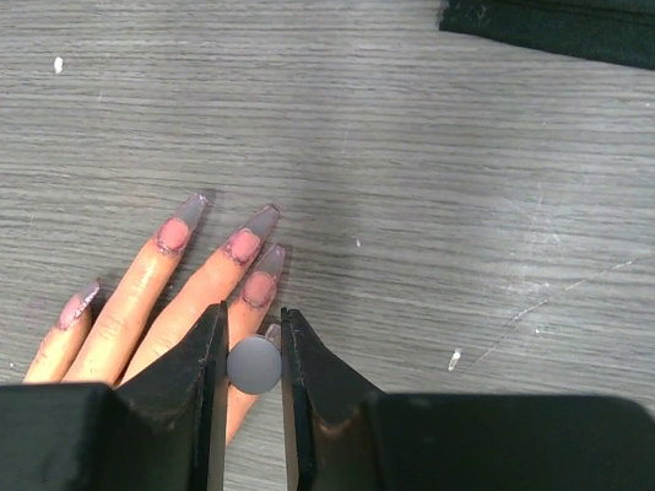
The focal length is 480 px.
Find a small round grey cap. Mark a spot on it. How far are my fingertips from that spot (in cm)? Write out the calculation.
Where the fingertips would meet: at (257, 321), depth ≈ 14.9 cm
Small round grey cap: at (255, 359), depth ≈ 11.5 cm
Forward = object depth - fingertip depth = 11.5 - 14.9 = -3.4 cm
Right of the fingertips ≈ 0.0 cm
Down from the fingertips ≈ 0.5 cm
Straight-line distance = √(forward² + right² + down²) = √((-3.4)² + 0.0² + 0.5²) = 3.4 cm
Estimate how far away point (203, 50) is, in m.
0.171
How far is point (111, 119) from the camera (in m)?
0.184
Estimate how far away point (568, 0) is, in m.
0.133
